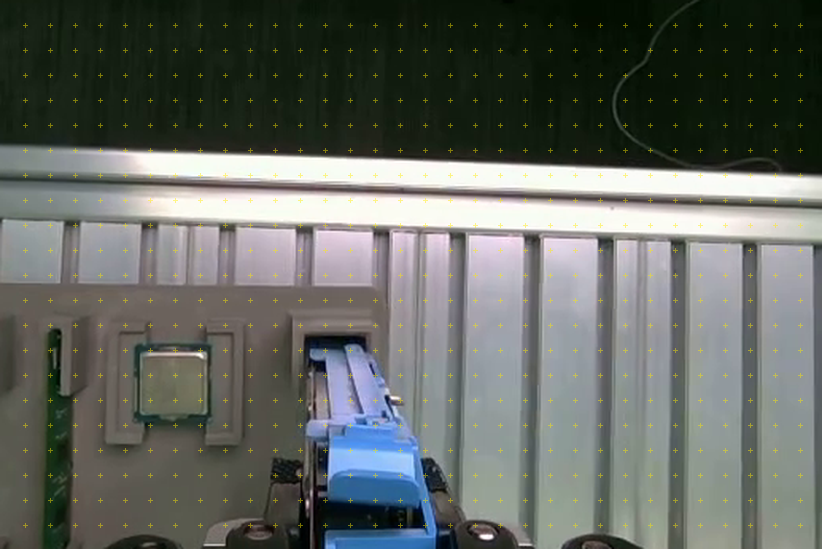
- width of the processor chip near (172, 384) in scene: 3.5 centimeters
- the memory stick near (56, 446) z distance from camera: 29.1 centimeters
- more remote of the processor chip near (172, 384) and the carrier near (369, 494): The processor chip
